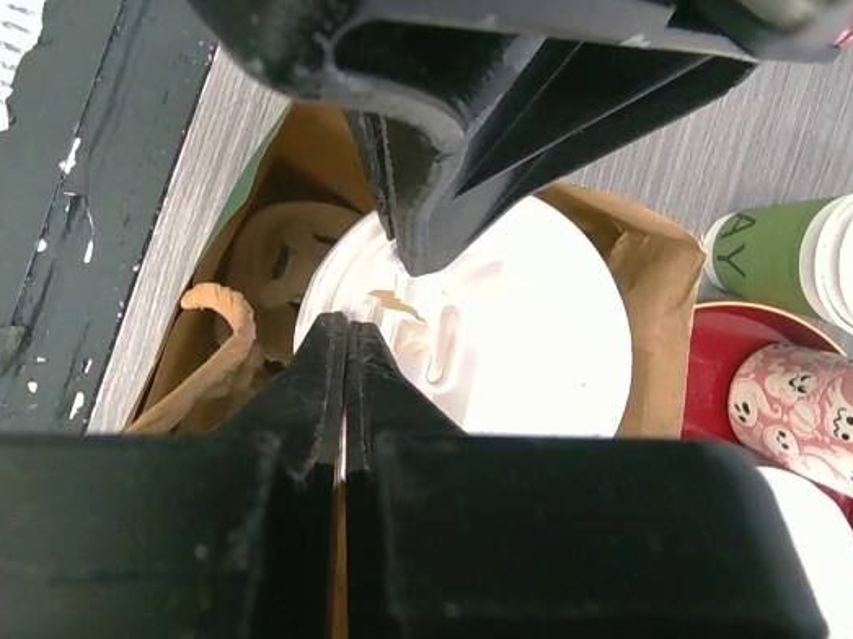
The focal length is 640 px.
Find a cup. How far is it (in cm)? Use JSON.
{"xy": [798, 401], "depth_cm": 40.8}
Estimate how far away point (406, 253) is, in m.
0.132
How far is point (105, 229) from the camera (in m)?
0.390
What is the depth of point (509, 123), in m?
0.107
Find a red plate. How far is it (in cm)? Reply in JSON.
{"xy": [729, 330], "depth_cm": 46.8}
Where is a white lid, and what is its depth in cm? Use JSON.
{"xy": [511, 336], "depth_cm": 15.9}
